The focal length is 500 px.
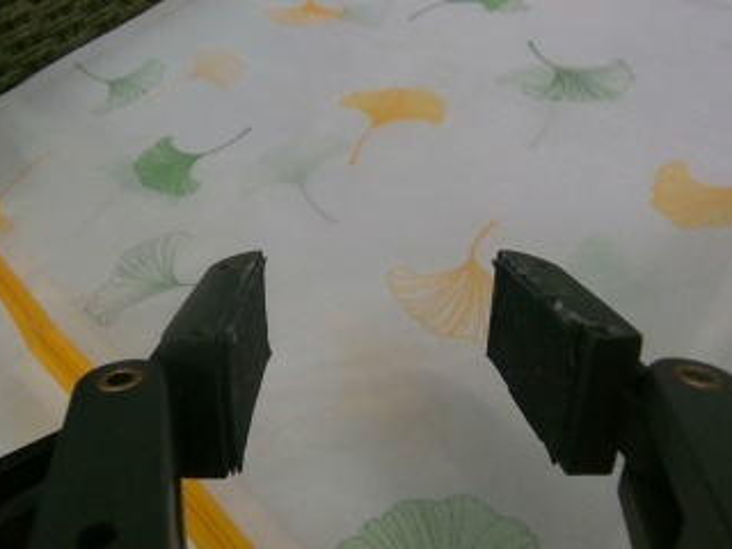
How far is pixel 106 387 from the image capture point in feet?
0.218

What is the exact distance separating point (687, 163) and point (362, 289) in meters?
0.142

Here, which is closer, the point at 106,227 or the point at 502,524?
the point at 502,524

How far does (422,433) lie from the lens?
6.04 inches

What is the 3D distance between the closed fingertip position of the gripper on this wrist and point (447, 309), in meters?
0.070

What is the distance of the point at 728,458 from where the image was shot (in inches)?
2.19

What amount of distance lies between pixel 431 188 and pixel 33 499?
18.1 centimetres

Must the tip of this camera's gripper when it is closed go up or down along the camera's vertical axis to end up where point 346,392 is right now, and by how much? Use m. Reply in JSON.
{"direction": "down", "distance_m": 0.033}

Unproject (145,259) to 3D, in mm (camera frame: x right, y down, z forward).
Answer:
(-96, -6, 212)

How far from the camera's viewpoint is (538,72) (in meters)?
0.252

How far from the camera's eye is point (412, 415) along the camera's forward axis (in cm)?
15.7

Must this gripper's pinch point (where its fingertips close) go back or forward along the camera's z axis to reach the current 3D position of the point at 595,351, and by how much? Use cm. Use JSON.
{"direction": "back", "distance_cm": 4.0}

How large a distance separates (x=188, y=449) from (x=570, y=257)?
0.155 meters

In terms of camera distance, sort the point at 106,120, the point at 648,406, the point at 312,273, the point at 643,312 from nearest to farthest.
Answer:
the point at 648,406, the point at 643,312, the point at 312,273, the point at 106,120

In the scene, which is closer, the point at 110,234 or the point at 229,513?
the point at 229,513

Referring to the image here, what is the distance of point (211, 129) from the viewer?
10.34 inches

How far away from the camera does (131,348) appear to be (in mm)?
185

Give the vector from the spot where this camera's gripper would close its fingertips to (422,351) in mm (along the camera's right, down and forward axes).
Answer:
(14, 20, 57)

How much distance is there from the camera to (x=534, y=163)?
21.6cm

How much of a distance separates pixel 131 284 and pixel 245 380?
0.474ft

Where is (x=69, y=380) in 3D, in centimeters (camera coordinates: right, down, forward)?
(-11.0, 3.9, 18.0)

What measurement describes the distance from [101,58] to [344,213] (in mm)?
237

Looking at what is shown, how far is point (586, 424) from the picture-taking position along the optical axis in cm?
7.6

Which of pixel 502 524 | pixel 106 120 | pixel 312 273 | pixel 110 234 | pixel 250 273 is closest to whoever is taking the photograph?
pixel 250 273

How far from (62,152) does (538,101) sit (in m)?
0.253

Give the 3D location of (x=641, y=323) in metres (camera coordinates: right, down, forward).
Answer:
(0.091, 0.016, 0.166)

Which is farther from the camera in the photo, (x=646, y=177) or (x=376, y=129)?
(x=376, y=129)
